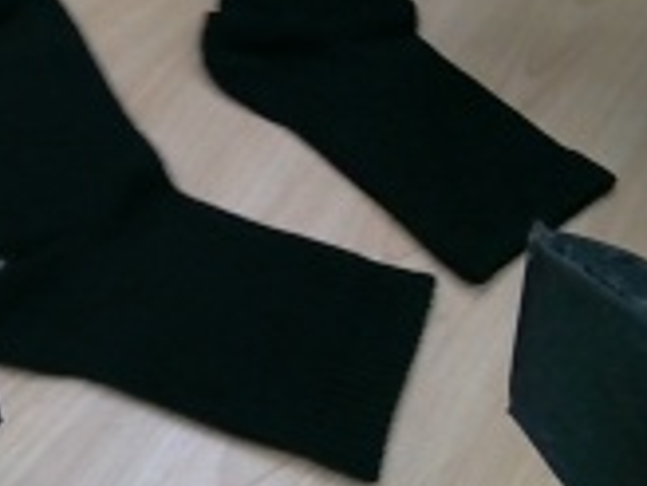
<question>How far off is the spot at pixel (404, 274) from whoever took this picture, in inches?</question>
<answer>11.3</answer>
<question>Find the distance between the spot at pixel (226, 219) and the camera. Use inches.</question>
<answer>11.5</answer>
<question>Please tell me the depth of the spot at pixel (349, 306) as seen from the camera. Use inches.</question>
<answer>10.9</answer>
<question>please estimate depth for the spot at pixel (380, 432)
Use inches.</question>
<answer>9.9</answer>
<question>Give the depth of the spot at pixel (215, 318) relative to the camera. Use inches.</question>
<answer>10.5</answer>
